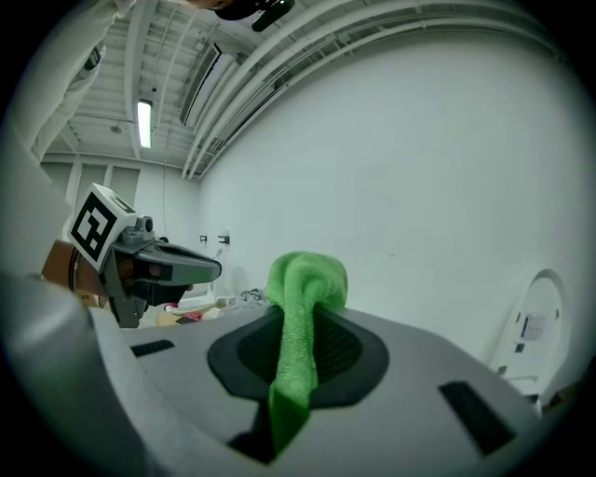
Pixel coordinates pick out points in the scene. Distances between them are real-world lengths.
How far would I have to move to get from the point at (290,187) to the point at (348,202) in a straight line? They're about 45.6 centimeters apart.
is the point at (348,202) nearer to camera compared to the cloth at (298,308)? no
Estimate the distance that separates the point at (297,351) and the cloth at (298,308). Looks like 3.3 centimeters.
